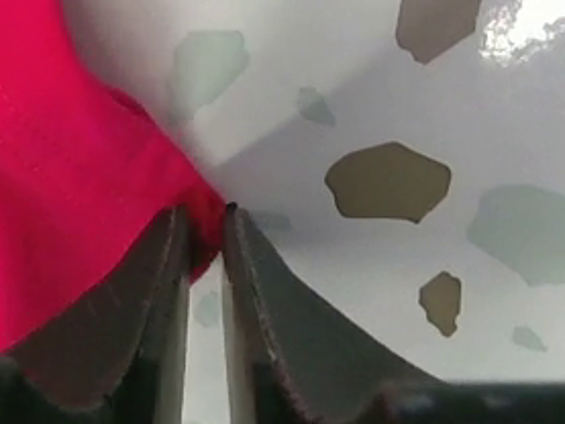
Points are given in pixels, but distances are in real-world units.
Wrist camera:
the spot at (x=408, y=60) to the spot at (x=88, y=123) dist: 58 mm
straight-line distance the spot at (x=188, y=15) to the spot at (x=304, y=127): 28 mm
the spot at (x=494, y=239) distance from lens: 147 mm
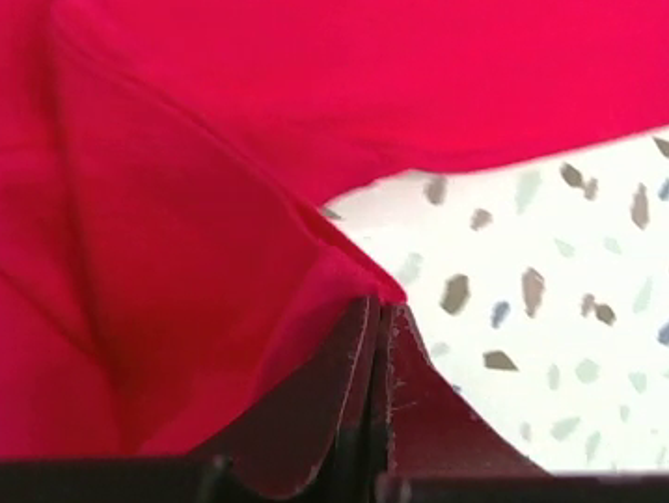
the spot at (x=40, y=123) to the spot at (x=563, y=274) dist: 210 mm
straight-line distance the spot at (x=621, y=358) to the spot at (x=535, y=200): 93 mm
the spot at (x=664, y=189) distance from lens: 327 mm
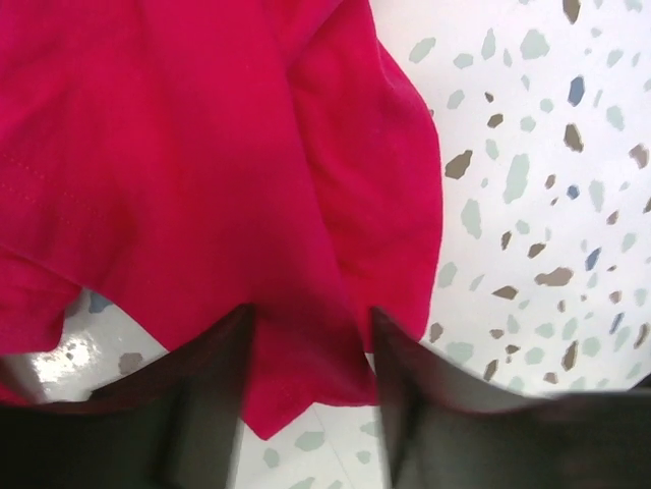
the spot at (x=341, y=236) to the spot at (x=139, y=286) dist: 77 mm
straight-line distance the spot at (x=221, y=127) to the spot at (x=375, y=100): 63 mm
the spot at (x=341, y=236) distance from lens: 158 mm
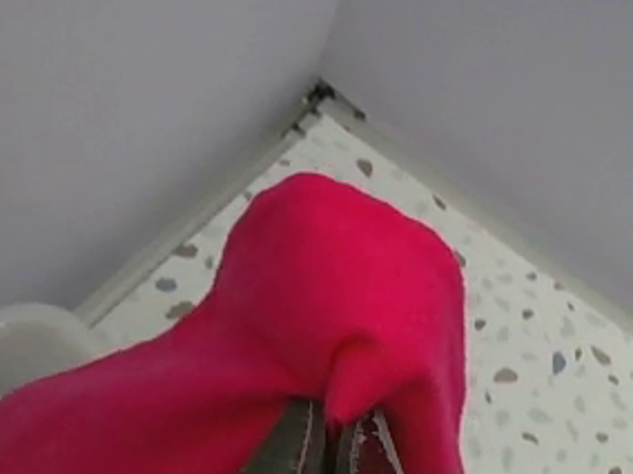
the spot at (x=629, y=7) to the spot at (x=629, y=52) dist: 34 mm
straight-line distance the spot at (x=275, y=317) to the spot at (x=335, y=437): 24 mm
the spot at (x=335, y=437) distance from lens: 123 mm
